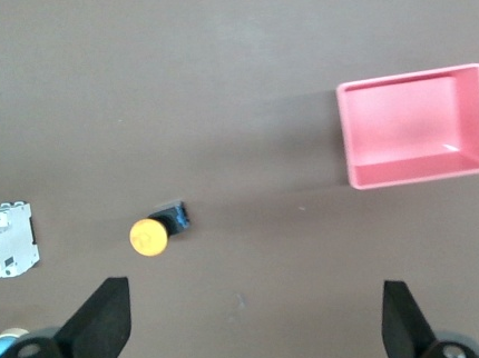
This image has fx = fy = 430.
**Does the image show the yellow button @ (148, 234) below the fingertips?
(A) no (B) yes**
A

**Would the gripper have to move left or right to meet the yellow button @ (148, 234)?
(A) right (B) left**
B

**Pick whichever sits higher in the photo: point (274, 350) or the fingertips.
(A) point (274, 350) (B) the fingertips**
B

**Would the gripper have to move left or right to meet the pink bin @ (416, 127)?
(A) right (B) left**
A

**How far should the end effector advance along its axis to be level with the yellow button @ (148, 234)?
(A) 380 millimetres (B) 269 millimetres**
B

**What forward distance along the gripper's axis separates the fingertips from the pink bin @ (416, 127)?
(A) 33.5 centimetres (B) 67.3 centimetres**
A

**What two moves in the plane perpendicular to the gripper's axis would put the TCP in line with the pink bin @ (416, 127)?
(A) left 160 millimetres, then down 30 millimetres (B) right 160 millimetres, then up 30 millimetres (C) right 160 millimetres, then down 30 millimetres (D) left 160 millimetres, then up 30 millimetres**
B

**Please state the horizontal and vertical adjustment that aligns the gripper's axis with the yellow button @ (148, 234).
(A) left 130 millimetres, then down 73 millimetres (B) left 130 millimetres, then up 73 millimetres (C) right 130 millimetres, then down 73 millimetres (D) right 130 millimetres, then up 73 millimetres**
A

